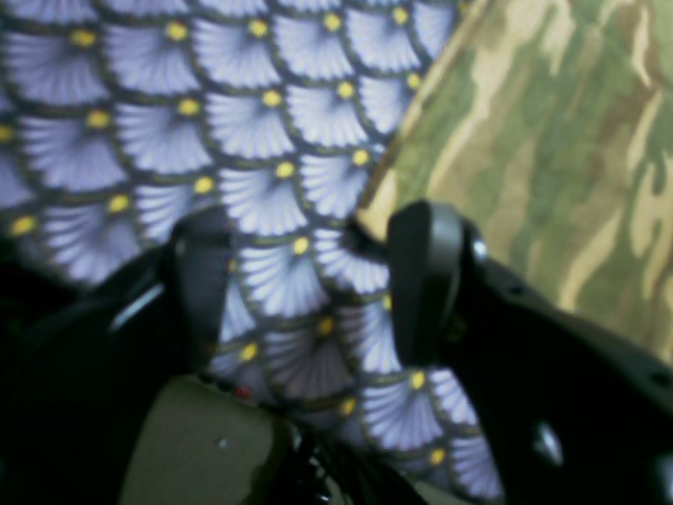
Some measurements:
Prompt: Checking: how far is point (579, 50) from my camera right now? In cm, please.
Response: 17.4 centimeters

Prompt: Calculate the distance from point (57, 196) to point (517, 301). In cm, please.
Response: 13.1 centimeters

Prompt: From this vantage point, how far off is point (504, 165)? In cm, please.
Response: 16.0 centimeters

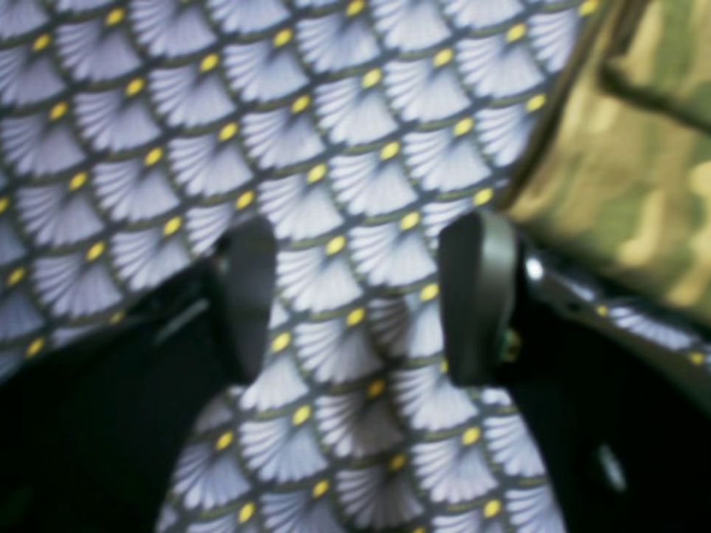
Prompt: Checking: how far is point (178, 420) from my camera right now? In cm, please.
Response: 8.0 centimeters

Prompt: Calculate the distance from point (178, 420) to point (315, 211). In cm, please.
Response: 8.7 centimeters

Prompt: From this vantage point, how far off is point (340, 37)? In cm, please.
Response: 14.9 centimeters

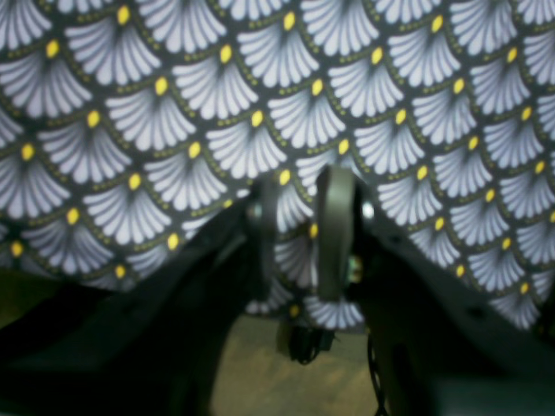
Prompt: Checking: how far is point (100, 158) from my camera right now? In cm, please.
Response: 13.3 centimeters

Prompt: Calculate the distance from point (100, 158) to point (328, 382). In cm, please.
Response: 102.1 centimeters

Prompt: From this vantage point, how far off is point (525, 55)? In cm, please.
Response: 13.3 centimeters

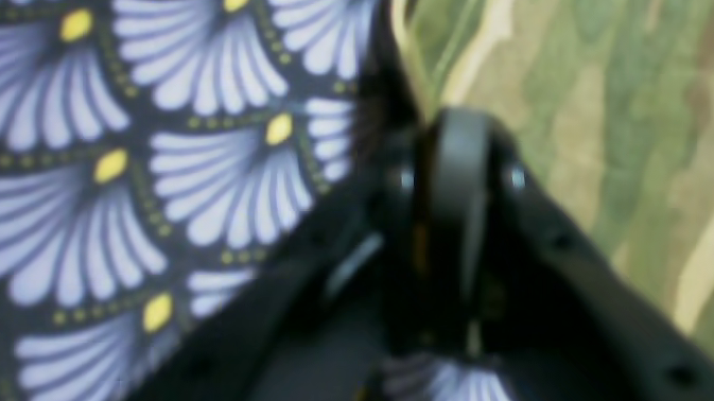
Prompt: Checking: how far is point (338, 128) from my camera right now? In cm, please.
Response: 11.2 centimeters

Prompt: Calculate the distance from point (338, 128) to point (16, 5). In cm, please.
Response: 5.7 centimeters

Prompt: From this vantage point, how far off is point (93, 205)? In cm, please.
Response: 10.2 centimeters

